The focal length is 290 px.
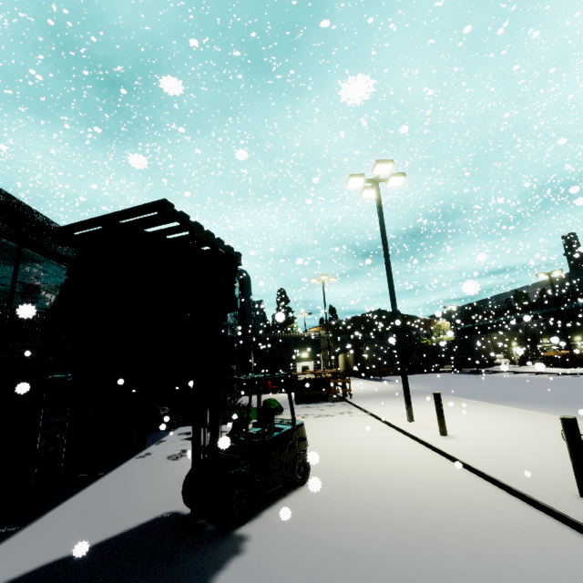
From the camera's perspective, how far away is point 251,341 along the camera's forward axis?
2530 cm

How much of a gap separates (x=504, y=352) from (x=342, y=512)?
176 ft

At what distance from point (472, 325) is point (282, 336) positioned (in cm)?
4141

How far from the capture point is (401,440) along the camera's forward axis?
28.5 feet

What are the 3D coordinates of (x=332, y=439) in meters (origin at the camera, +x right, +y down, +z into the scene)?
(1.32, 4.71, 9.27)

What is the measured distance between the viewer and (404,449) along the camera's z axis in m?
7.82

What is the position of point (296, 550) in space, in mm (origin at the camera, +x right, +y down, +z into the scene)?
(67, 3464, 3896)

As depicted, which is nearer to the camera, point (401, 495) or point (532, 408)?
point (401, 495)

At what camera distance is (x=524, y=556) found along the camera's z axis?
353 centimetres

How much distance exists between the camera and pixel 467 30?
6535 millimetres

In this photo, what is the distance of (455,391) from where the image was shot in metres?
19.8

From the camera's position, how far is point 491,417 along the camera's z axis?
403 inches

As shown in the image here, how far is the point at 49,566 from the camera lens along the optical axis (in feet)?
12.8

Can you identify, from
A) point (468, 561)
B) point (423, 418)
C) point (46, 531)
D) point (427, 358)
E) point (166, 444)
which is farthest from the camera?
point (427, 358)

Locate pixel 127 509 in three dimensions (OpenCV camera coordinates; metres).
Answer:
(-3.02, 4.03, 5.38)

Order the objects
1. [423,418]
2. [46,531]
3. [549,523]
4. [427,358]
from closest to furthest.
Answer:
[549,523] → [46,531] → [423,418] → [427,358]

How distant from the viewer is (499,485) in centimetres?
529

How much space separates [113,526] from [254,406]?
43.4 ft

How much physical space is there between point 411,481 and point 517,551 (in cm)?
231

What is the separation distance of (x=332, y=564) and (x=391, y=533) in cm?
106

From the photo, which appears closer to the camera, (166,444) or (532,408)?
(166,444)

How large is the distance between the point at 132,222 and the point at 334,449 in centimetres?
771

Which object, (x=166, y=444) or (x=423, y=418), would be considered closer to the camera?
(x=166, y=444)
